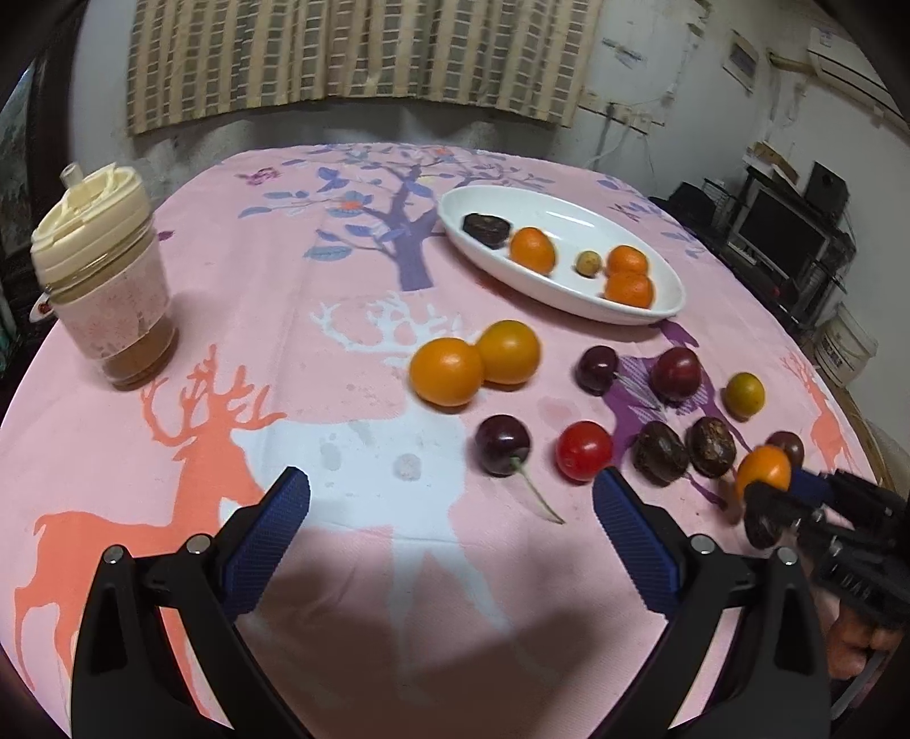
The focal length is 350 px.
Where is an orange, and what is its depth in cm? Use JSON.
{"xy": [447, 368], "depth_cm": 16.6}
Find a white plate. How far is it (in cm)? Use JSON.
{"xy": [576, 229], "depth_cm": 37.9}
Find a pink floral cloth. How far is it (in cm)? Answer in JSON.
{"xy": [425, 604], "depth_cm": 11.3}
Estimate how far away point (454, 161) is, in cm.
52.0
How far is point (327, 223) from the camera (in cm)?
30.3
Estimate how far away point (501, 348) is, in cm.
18.3
